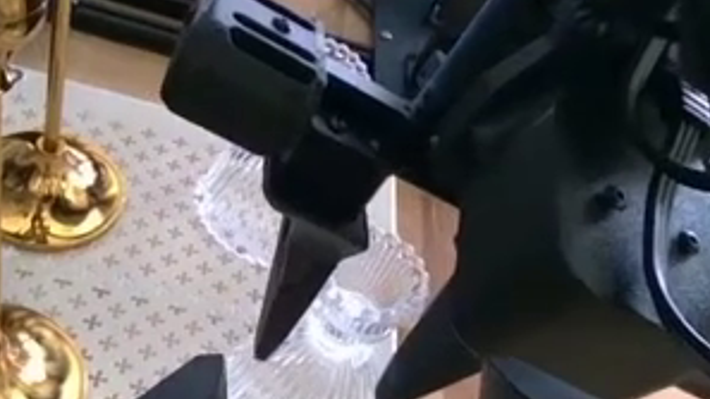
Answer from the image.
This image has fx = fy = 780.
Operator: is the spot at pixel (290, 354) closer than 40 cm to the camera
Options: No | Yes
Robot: Yes
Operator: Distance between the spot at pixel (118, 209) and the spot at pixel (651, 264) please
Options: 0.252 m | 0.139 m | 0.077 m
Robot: 0.252 m
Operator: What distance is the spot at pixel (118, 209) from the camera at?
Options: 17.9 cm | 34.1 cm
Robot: 34.1 cm
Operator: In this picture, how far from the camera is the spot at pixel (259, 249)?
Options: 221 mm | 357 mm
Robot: 357 mm
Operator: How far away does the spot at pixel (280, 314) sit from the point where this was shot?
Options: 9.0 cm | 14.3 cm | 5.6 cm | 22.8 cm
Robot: 22.8 cm
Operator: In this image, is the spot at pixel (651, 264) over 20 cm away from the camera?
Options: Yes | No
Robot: No
